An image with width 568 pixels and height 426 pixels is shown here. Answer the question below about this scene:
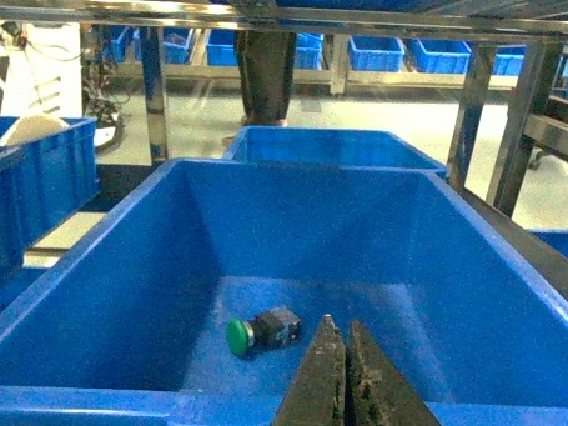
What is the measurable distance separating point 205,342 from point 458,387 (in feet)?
0.90

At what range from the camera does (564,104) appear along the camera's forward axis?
93.9 cm

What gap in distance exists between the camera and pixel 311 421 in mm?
69

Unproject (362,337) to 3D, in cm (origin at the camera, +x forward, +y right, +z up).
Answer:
(9.3, 1.5, -2.3)

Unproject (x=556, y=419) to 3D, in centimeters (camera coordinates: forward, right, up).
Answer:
(22.4, 12.4, -9.5)

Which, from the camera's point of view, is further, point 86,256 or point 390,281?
point 390,281

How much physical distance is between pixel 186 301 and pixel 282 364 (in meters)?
0.17

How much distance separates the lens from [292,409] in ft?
0.24

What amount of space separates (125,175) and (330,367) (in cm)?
112.8

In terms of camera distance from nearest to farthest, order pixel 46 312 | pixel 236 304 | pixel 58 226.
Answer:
pixel 46 312 → pixel 236 304 → pixel 58 226

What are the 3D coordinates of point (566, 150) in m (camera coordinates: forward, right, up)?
(0.915, 0.522, 0.116)

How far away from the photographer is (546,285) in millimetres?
357

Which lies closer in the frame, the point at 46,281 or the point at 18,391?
the point at 18,391

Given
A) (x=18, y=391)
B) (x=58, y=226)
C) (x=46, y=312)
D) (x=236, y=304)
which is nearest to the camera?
(x=18, y=391)

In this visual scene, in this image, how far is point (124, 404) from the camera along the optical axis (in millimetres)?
221

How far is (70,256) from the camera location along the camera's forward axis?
1.191 feet

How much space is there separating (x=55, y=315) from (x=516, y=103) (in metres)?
0.96

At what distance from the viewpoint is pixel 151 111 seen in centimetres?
105.9

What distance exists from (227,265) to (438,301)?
0.30 m

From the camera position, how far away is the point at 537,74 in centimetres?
101.1

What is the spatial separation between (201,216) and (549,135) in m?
0.72

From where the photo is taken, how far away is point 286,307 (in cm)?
64.3
